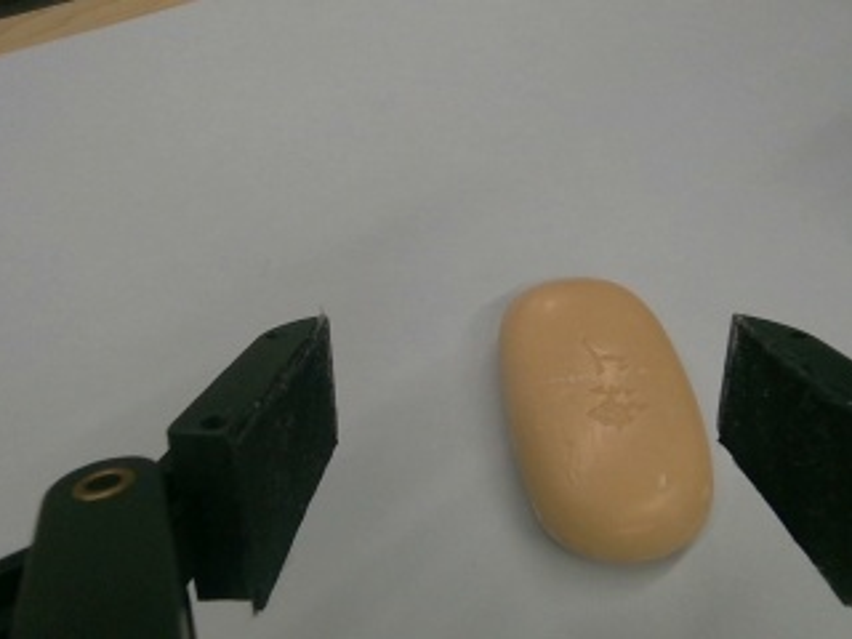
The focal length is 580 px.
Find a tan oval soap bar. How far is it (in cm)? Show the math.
Location: (600, 400)
Endpoints: (564, 281), (643, 560)
Span in the image = sqrt((643 - 564)^2 + (560 - 281)^2) = 290 px
Actual span: about 8.7 cm
Distance = focal length * actual span / span in the image = 580 * 8.7 / 290 = 17.4 cm
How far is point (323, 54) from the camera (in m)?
0.296
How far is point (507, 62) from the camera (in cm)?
30.1
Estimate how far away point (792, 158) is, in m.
0.270
